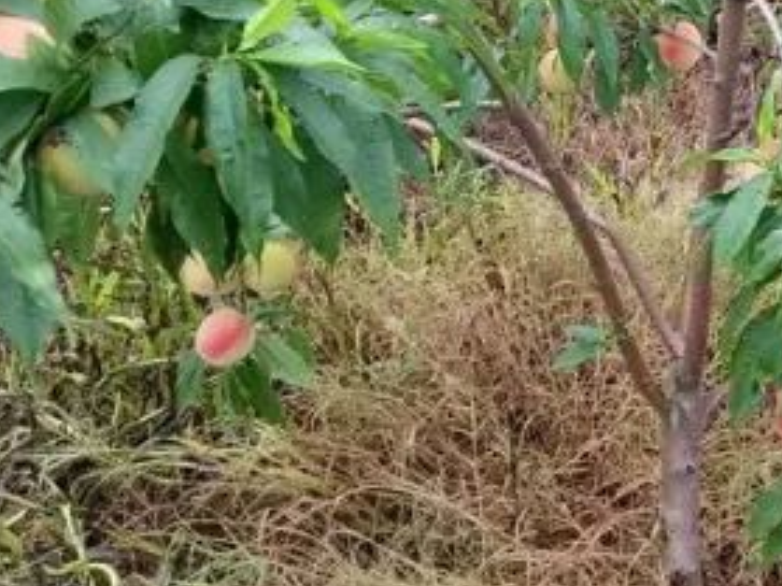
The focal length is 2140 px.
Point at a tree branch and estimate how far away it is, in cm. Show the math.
Location: (573, 220)
Endpoints: (475, 37), (662, 410)
Span in pixels = sqrt((662 - 475)^2 + (410 - 37)^2) = 417 px
Real span: about 36.8 cm
Depth = focal length * real span / span in pixels = 2140 * 36.8 / 417 = 188.9 cm
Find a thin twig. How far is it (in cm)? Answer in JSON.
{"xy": [774, 35], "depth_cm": 170.5}
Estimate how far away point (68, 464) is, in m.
2.412
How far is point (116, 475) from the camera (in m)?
2.366
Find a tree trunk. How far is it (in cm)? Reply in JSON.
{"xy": [699, 321], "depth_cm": 199.4}
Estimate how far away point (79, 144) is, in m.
1.332
